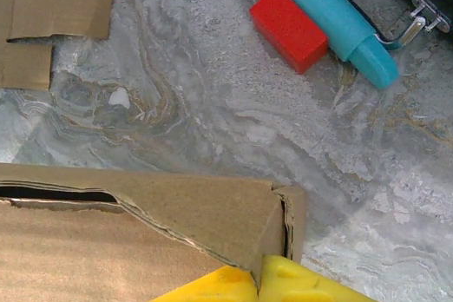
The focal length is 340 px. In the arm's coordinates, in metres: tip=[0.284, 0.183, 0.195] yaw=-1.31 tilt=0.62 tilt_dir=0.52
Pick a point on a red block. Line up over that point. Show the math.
Red block: at (288, 29)
Where the gripper would land: (297, 226)
Offset right in the picture: about 0.001 m
Offset up in the picture: about 0.148 m
Picture right, in the arm's axes = (cos(yaw), sin(yaw)) = (cos(-1.31), sin(-1.31)) = (0.258, -0.966)
Picture up, in the arm's axes = (-sin(yaw), cos(yaw)) = (0.966, 0.258)
Move = offset right * picture right + offset up * picture up = 0.001 * (0.258, -0.966) + 0.148 * (0.966, 0.258) = (0.143, 0.037) m
Goal = tip + move = (0.284, 0.183) + (0.143, 0.037) = (0.427, 0.220) m
Distance to move = sqrt(0.143^2 + 0.037^2) = 0.148 m
Lined up already (within 0.02 m)? 0.148 >= 0.02, so no
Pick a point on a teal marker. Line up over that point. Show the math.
Teal marker: at (310, 0)
Where the gripper would land: (297, 226)
Offset right in the picture: about 0.018 m
Offset up in the picture: about 0.167 m
Picture right, in the arm's axes = (cos(yaw), sin(yaw)) = (cos(-1.31), sin(-1.31)) = (0.258, -0.966)
Picture up, in the arm's axes = (-sin(yaw), cos(yaw)) = (0.966, 0.258)
Move = offset right * picture right + offset up * picture up = 0.018 * (0.258, -0.966) + 0.167 * (0.966, 0.258) = (0.166, 0.026) m
Goal = tip + move = (0.284, 0.183) + (0.166, 0.026) = (0.450, 0.209) m
Distance to move = sqrt(0.166^2 + 0.026^2) = 0.168 m
Lined up already (within 0.02 m)? 0.168 >= 0.02, so no
